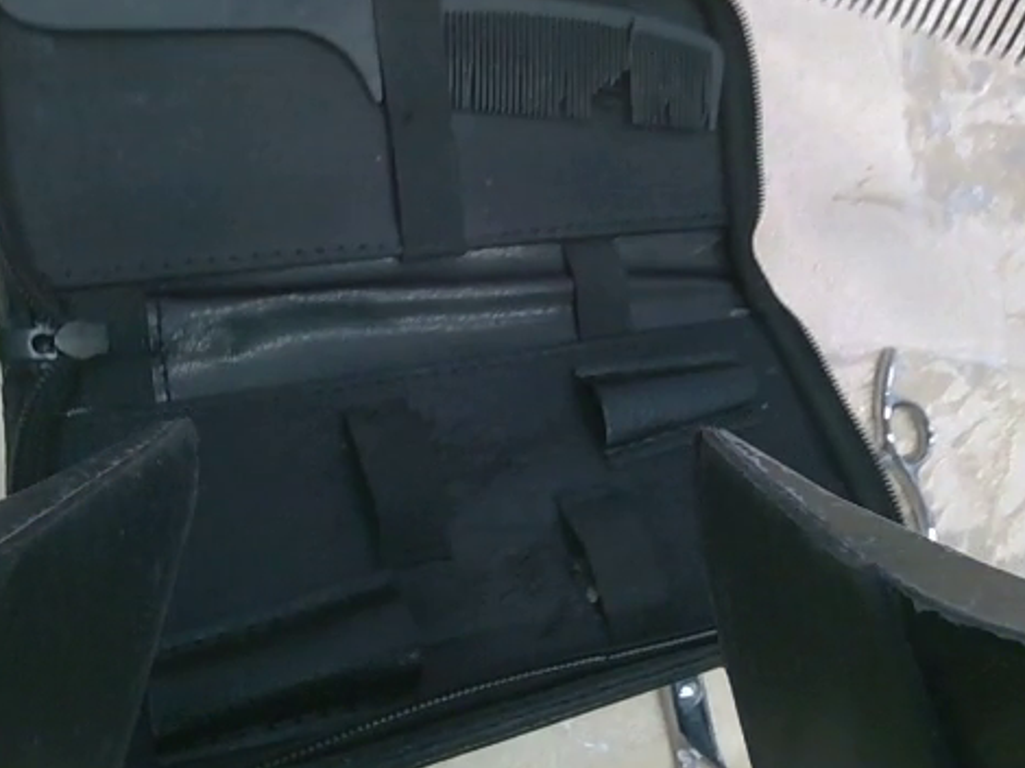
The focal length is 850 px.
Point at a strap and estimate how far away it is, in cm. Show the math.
Pixel: (408, 3)
Endpoints: (386, 121), (451, 114)
Size in pixels = √((451 − 386)² + (121 − 114)²) = 65 px
True size ≈ 1.9 cm
Depth = focal length × true size / size in pixels = 850 × 1.9 / 65 = 24.8 cm
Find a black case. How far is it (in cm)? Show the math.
Pixel: (393, 210)
Endpoints: (5, 406), (760, 177)
Size in pixels = √((760 − 5)² + (406 − 177)²) = 789 px
True size ≈ 22.4 cm
Depth = focal length × true size / size in pixels = 850 × 22.4 / 789 = 24.1 cm
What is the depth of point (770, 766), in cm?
10.8
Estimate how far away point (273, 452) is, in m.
0.202
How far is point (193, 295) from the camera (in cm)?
21.0
